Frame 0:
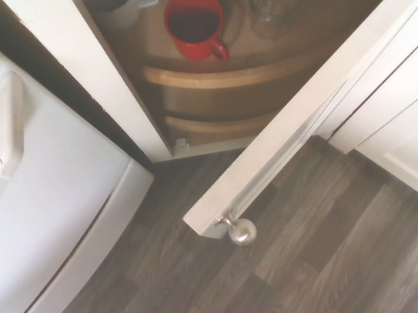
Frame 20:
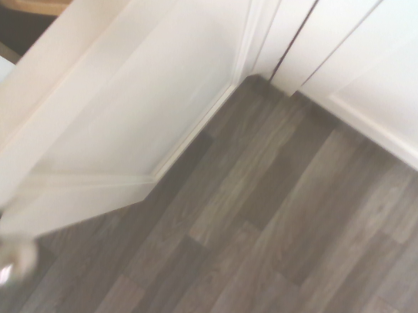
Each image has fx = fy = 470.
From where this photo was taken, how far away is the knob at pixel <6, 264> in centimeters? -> 22.8
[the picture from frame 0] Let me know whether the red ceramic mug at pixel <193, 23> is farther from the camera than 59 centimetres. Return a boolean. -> True
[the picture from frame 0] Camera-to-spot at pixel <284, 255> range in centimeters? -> 113.9
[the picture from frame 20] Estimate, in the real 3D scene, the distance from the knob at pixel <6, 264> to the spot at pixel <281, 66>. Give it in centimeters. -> 72.2
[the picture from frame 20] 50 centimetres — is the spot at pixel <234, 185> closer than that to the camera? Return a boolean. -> False
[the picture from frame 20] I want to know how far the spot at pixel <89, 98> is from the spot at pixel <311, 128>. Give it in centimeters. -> 82.3
